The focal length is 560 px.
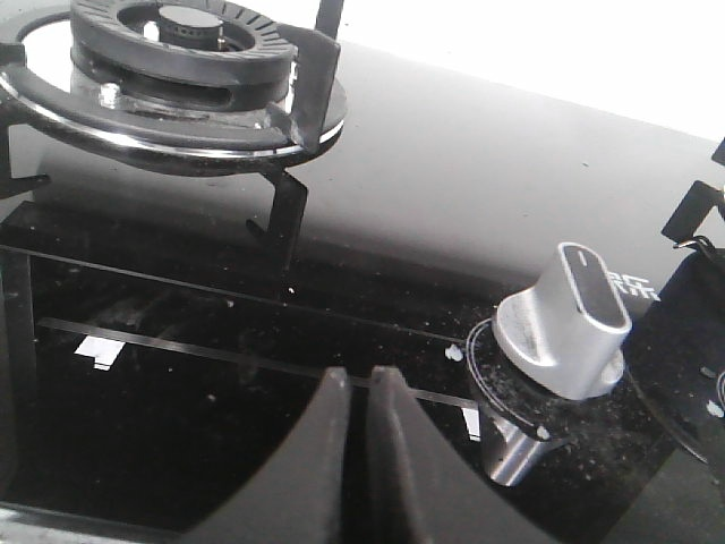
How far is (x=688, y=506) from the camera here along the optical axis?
0.161 m

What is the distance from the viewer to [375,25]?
538 mm

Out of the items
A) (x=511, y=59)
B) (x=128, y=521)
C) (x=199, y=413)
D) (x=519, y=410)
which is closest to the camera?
(x=128, y=521)

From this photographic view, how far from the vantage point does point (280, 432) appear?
146 mm

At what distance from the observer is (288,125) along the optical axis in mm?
261

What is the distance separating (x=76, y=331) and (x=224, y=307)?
42 mm

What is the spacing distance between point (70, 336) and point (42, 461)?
0.039 meters

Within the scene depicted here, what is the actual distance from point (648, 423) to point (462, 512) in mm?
150

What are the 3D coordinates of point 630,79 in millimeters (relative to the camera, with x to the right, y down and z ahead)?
(274, -173, 578)

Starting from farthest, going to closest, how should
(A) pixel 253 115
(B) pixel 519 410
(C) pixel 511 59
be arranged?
(C) pixel 511 59 > (A) pixel 253 115 > (B) pixel 519 410

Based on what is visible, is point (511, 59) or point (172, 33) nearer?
point (172, 33)

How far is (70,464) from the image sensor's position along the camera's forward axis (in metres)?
0.127

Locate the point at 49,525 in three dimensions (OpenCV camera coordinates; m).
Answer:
(-0.064, 0.057, 0.116)

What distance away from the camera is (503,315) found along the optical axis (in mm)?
187

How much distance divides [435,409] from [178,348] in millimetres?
77

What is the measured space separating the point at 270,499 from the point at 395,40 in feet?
1.763

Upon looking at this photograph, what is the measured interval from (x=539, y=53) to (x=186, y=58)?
0.412 meters

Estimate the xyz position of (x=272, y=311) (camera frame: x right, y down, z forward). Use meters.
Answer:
(-0.030, 0.020, 0.183)

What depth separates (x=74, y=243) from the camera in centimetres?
18.6

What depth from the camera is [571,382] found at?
16.7 cm

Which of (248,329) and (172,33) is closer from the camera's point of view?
(248,329)

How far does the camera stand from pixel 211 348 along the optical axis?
164 millimetres
